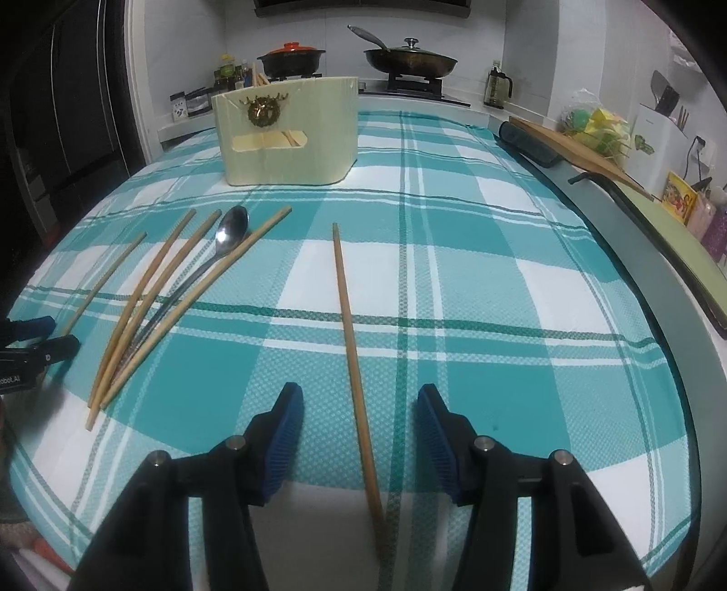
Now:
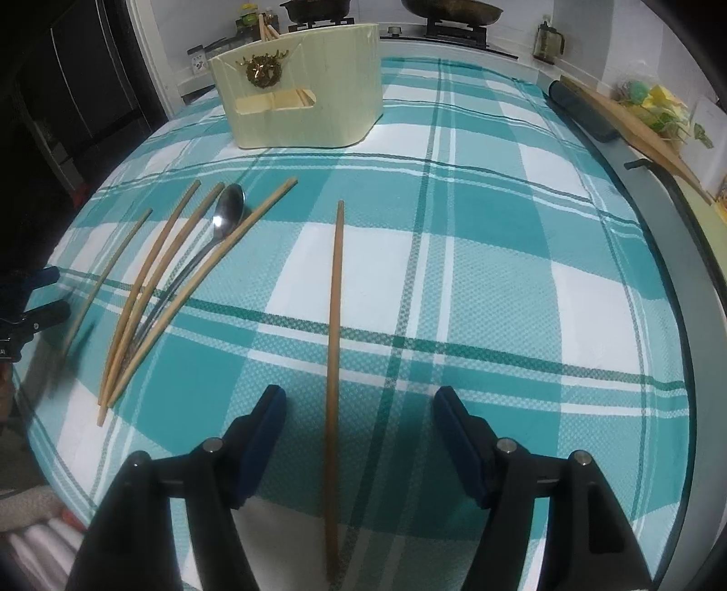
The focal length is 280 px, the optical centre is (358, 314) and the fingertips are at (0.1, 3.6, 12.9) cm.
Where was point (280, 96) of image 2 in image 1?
[269, 138]
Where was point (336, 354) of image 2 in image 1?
[352, 336]
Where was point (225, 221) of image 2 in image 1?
[230, 237]
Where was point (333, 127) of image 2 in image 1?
[319, 167]
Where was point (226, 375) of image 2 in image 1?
[240, 363]
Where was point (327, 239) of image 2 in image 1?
[326, 251]
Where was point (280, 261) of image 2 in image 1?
[285, 269]
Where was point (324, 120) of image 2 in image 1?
[312, 159]
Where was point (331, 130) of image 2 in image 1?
[317, 169]
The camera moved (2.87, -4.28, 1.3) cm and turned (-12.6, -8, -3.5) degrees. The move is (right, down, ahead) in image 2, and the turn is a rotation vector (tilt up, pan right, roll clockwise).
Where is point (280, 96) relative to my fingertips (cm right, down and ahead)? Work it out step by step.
In image 1: (269, 138)
Lens distortion: too large to triangulate
Depth by eye: about 19.4 cm
Right of the camera: about -7.3 cm
Down from the camera: about -20.3 cm
Offset = (right, down, depth) - fingertips = (-7.3, -20.3, 19.4) - (0.1, 3.6, 12.9) = (-7.4, -23.9, 6.5) cm
If I closed now, would that point be between the fingertips? no
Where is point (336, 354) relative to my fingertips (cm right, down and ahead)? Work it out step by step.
In image 1: (352, 336)
Lens distortion: small
With the camera's turn undone = (352, 336) rotated by (12.6, 8, 3.5) degrees = (392, 275)
Parallax in y = 275 - 354 = -79 px
Pixels from centre = 275 - 314 = -39 px
Depth = (focal length * move down - pixels from centre * move ahead) / parallax = (280 * (-4.28) - (-39) * 1.3) / (-79) = (-1198.4 - (-50.7)) / (-79) = -1147.7 / (-79) = 14.5 cm
Right of the camera = (x - centre x) * depth / focal length = (336 - 358) * 14.5 / 280 = -1.1 cm
Down from the camera = (y - centre y) * depth / focal length = (354 - 314) * 14.5 / 280 = 2.1 cm
Offset = (right, down, depth) - fingertips = (-1.1, 2.1, 14.5) - (0.1, 3.6, 12.9) = (-1.2, -1.5, 1.6) cm
If I closed now, would that point be between the fingertips? no
